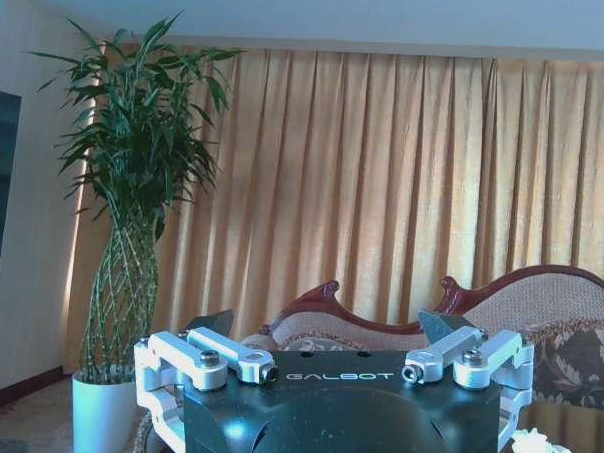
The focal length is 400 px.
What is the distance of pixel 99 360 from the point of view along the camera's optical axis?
1.939 meters

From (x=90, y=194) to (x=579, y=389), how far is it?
293.0cm

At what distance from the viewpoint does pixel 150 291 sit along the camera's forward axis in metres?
1.989

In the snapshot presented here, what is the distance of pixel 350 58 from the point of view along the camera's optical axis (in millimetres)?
2584

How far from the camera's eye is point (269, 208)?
2.597 metres

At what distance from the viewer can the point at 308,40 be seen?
2441mm

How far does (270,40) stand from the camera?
2.489m

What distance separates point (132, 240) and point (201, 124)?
1.063 meters

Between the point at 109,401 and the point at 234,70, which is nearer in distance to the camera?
the point at 109,401

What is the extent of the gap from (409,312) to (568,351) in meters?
0.968

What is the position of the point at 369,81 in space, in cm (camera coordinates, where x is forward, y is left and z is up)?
(255.7, -44.3, 94.9)

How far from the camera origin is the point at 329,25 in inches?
85.71

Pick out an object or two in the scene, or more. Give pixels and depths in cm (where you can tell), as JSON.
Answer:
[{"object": "white pot", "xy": [101, 422], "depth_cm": 180.5}, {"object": "crumpled white paper wad", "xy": [540, 447]}]

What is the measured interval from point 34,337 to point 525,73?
137.75 inches

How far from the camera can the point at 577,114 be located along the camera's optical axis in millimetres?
2405

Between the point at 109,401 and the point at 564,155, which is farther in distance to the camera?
the point at 564,155

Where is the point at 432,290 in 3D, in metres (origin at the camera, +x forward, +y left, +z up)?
(2.399, -0.802, -0.395)
